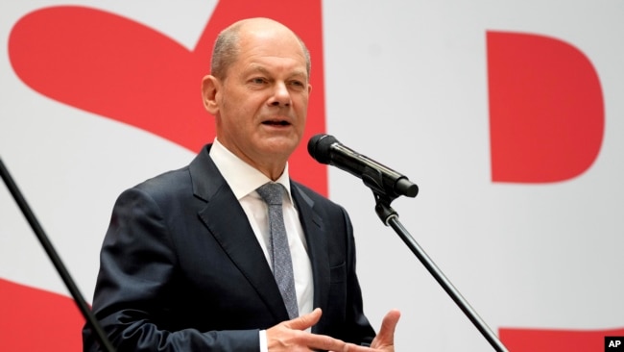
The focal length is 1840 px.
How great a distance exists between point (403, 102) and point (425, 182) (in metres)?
0.33

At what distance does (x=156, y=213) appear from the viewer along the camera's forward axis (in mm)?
4504

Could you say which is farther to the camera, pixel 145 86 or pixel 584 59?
pixel 584 59

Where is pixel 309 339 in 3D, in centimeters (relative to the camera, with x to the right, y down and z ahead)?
(-1, 36, 411)

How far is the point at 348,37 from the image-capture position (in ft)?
23.2

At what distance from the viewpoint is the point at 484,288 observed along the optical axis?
23.7 ft

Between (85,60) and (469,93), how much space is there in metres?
1.73

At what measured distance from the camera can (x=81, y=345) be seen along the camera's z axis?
20.2 ft

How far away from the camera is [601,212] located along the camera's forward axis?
7676mm

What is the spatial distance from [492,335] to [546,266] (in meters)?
3.63

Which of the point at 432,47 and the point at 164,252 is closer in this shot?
the point at 164,252

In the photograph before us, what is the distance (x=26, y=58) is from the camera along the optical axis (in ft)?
20.5

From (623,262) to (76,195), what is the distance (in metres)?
2.55

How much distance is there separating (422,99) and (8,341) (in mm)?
2093

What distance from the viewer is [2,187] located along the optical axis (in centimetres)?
613

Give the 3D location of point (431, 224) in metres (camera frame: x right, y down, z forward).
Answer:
(0.46, 0.19, 7.11)

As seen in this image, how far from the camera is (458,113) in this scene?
7.34 meters

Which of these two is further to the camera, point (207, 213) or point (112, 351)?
point (207, 213)

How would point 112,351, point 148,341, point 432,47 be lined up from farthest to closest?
1. point 432,47
2. point 148,341
3. point 112,351

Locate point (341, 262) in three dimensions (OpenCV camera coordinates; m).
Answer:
(0.08, 0.24, 5.20)

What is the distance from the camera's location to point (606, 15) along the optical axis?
792 cm

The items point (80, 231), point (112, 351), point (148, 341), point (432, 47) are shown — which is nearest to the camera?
point (112, 351)

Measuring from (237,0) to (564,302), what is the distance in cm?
185
